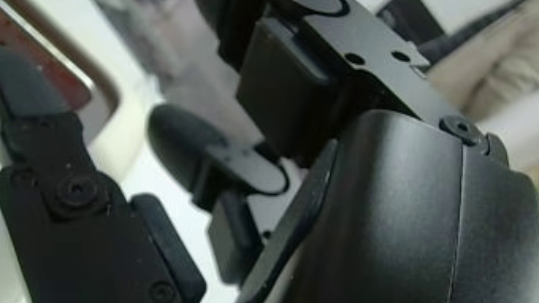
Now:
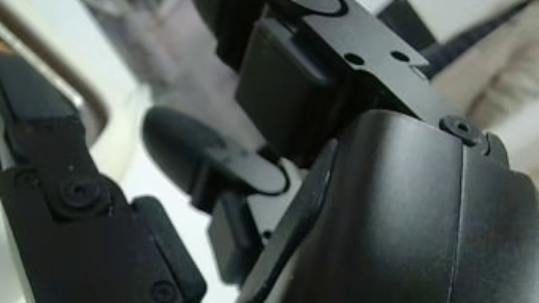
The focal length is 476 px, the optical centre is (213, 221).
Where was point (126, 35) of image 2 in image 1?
[131, 29]
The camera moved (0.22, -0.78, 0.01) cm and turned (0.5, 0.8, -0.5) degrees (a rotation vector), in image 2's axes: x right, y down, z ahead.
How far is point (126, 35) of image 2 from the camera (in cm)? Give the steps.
Same point in image 1: (131, 29)
Lens distortion: small
Without the rotation = (131, 29) rotated by (-0.5, -0.8, 0.5) degrees = (126, 33)
Parallax in y = 33 - 35 = -2 px, too small to triangulate
Estimated depth ≈ 248.3 cm
